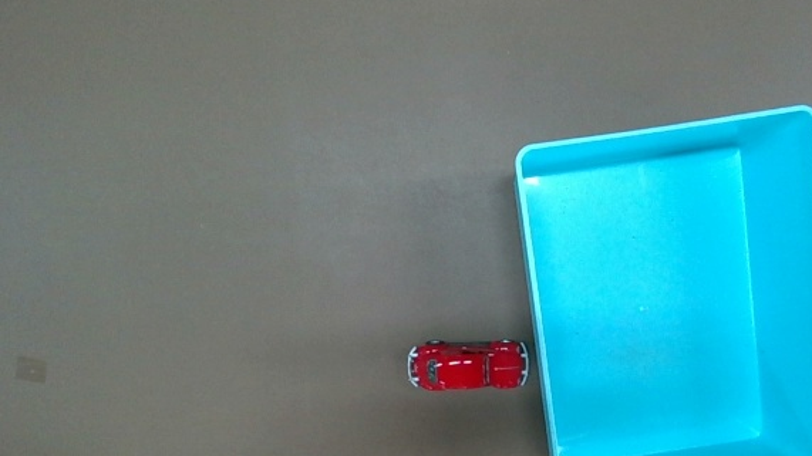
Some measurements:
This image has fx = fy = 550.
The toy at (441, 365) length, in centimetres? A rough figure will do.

~11 cm.

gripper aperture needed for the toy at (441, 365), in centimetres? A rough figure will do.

~4 cm.

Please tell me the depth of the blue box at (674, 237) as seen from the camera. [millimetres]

~537 mm.

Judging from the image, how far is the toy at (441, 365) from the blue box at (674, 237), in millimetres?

~259 mm.

